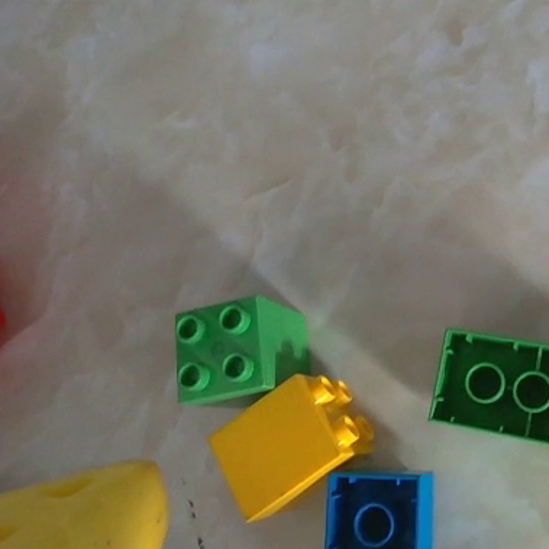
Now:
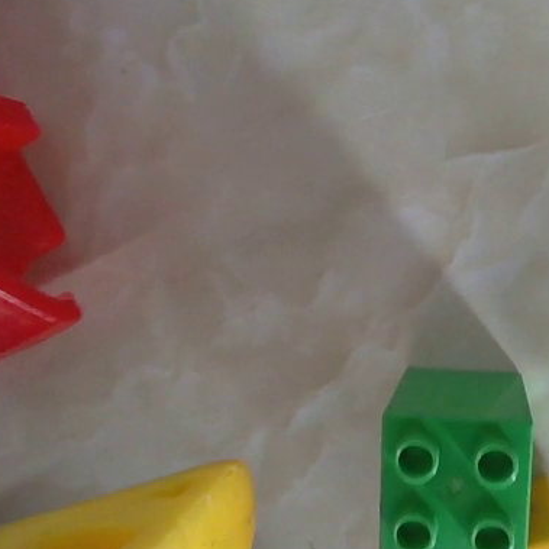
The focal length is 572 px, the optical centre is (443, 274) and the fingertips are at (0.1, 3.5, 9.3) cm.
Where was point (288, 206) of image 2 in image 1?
[159, 251]
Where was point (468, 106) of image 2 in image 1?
[253, 169]
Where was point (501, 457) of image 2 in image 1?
[234, 312]
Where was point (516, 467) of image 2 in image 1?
[245, 319]
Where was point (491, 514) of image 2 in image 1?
[234, 351]
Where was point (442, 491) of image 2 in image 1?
[208, 348]
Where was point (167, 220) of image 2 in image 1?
[91, 279]
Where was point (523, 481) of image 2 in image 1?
[254, 330]
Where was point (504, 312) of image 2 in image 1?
[289, 279]
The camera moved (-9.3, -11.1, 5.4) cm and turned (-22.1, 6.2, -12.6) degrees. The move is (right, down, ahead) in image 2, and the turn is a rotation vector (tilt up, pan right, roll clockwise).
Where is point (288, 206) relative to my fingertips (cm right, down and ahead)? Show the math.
Same point in image 1: (159, 251)
Lens distortion: small
Without the rotation = (159, 251) rotated by (22.1, -6.2, 12.6) degrees = (76, -80)
Disparity in y = -80 - 206 = -286 px
Pixels from centre = -80 - 274 = -354 px
Depth = (focal length * move down - pixels from centre * move ahead) / disparity = (572 * (-11.1) - (-354) * 5.4) / (-286) = (-6349.2 - (-1911.6)) / (-286) = -4437.6 / (-286) = 15.5 cm
Right of the camera = (x - centre x) * depth / focal length = (288 - 443) * 15.5 / 572 = -4.2 cm
Down from the camera = (y - centre y) * depth / focal length = (206 - 274) * 15.5 / 572 = -1.8 cm
From the fingertips = (right, down, depth) - fingertips = (-4.2, -1.8, 15.5) - (0.1, 3.5, 9.3) = (-4.3, -5.3, 6.2) cm
Between the fingers? no
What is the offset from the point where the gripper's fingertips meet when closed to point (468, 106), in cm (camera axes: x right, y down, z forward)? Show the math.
Same point in image 1: (253, 169)
Lens distortion: small
Without the rotation = (253, 169) rotated by (22.1, -6.2, 12.6) degrees = (200, -161)
Disparity in x = 200 - 468 = -268 px
Pixels from centre = 200 - 443 = -243 px
Depth = (focal length * move right - pixels from centre * move ahead) / disparity = (572 * (-9.3) - (-243) * 5.4) / (-268) = (-5319.6 - (-1312.2)) / (-268) = -4007.4 / (-268) = 15.0 cm
Right of the camera = (x - centre x) * depth / focal length = (468 - 443) * 15.0 / 572 = 0.7 cm
Down from the camera = (y - centre y) * depth / focal length = (106 - 274) * 15.0 / 572 = -4.4 cm
From the fingertips = (right, down, depth) - fingertips = (0.7, -4.4, 15.0) - (0.1, 3.5, 9.3) = (0.6, -7.9, 5.7) cm
Between the fingers? no
